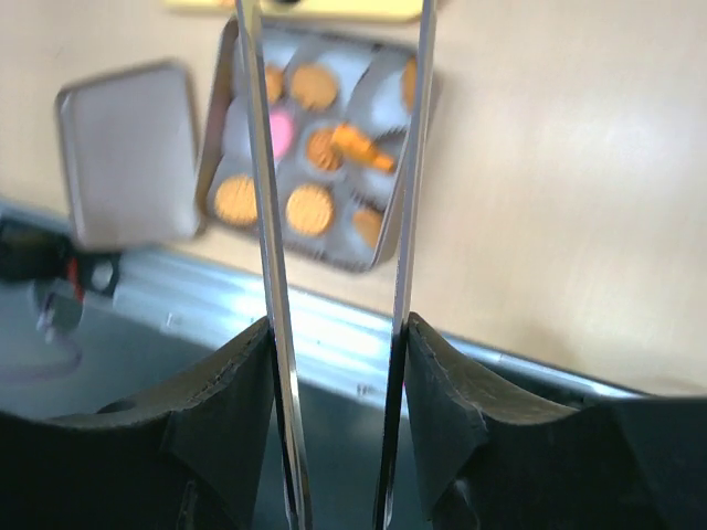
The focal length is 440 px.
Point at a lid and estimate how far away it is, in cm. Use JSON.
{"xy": [126, 131], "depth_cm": 47.7}
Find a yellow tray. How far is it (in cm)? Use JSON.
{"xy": [391, 16], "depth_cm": 36.3}
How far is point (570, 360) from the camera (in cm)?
36.4
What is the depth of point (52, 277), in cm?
52.6
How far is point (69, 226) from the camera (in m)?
0.53
